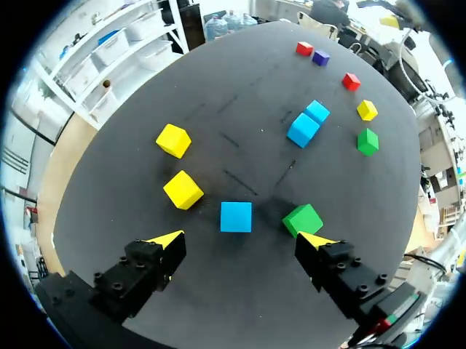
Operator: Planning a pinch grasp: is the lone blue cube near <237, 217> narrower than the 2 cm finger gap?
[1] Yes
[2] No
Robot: 2
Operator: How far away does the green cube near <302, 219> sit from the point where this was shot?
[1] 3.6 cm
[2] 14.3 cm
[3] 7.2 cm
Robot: 2
